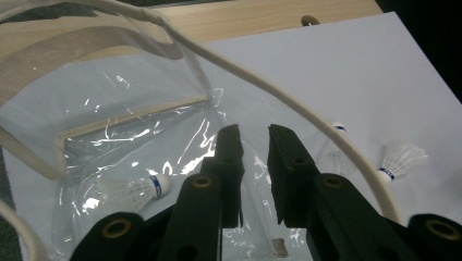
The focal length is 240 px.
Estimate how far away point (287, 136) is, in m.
0.096
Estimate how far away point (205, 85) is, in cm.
36.2
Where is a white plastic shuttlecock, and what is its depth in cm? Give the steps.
Location: (404, 157)
Edge pixels: (390, 142), (407, 172)
Apparent span = sqrt((407 - 390)^2 + (172 - 142)^2) = 34 px
Physical span ≈ 5.3 cm
Distance from the camera = focal length * physical span / apparent span = 240 * 5.3 / 34 = 37.4 cm
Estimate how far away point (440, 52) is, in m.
0.593
